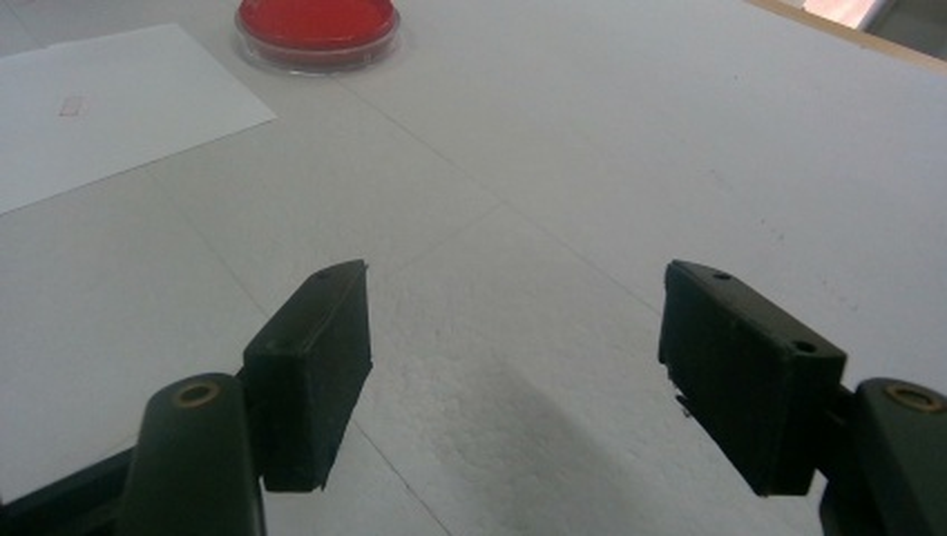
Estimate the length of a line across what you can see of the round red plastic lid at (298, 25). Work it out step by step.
Physical size ≈ 7.0 cm
Opposite edges: (244, 25), (394, 25)
Size in pixels = 394 - 244 = 150 px
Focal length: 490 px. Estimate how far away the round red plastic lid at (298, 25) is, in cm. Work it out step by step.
Distance from the camera = focal length * physical size / size in pixels = 490 * 7.0 / 150 = 22.9 cm
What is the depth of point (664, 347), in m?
0.100
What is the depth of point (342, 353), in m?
0.080
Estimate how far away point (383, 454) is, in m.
0.120
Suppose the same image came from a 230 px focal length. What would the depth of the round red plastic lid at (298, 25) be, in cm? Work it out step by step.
Distance from the camera = focal length * physical size / size in pixels = 230 * 7.0 / 150 = 10.7 cm
